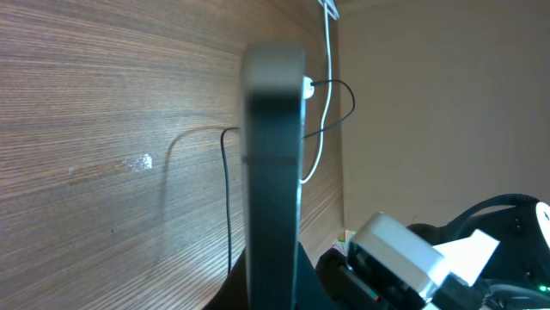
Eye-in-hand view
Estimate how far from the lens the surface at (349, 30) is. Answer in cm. 89.5 cm
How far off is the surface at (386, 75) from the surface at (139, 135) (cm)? 77.2 cm
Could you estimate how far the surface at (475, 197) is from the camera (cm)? 80.0 cm
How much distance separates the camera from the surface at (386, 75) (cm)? 86.3 cm
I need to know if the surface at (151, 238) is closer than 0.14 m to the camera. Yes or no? no
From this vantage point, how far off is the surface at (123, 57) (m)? 0.303 m
